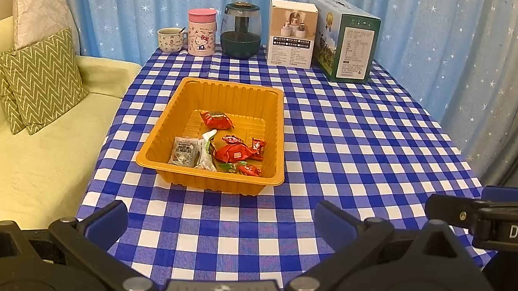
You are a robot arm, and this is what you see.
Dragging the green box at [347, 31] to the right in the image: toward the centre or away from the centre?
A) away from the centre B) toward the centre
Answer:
A)
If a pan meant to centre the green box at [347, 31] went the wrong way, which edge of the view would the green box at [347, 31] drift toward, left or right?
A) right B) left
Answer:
A)
